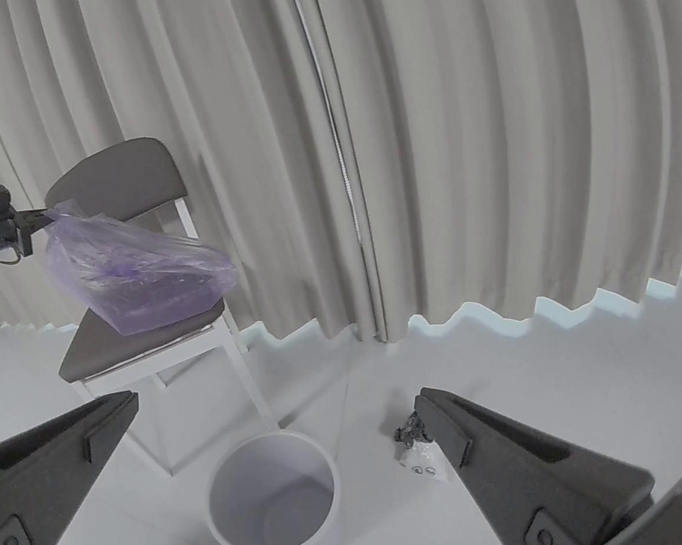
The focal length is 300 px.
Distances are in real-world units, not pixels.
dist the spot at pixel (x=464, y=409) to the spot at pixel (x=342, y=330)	1002 mm
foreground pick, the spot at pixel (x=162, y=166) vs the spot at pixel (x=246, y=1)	The spot at pixel (x=246, y=1)
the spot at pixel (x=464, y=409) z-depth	81 mm
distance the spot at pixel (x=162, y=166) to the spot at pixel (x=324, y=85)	476 mm
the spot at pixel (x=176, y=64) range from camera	582 mm
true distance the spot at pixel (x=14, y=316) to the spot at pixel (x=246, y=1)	2589 mm
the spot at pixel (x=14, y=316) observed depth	1419 mm
